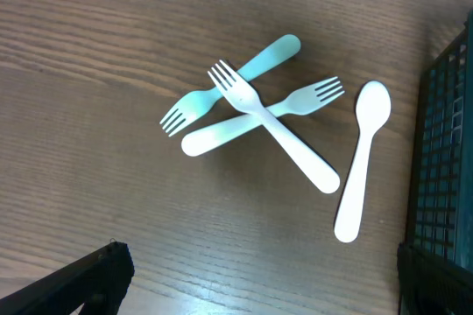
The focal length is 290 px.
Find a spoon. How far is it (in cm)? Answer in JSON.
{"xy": [375, 101], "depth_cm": 28.0}
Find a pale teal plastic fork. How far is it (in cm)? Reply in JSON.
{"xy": [195, 103], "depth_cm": 26.7}
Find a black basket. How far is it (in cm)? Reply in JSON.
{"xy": [461, 173], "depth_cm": 18.8}
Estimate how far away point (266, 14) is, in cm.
29.4
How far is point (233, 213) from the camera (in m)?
0.261
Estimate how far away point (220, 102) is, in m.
0.276
